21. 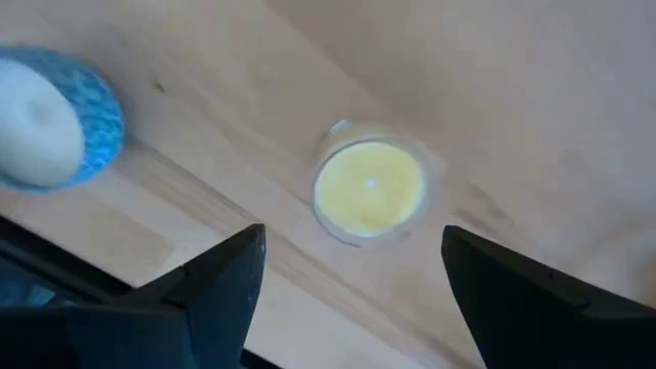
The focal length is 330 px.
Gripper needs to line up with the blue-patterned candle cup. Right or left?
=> Left.
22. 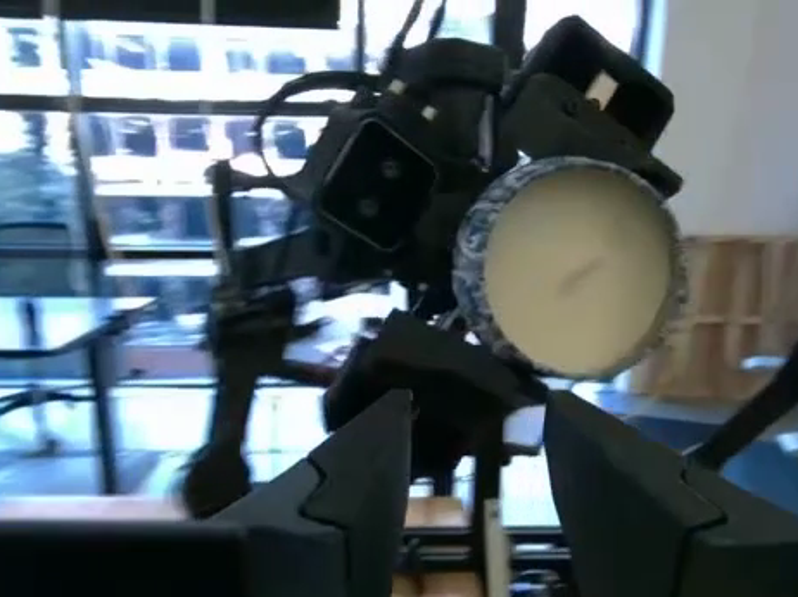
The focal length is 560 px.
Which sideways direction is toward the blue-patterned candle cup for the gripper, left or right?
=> Right.
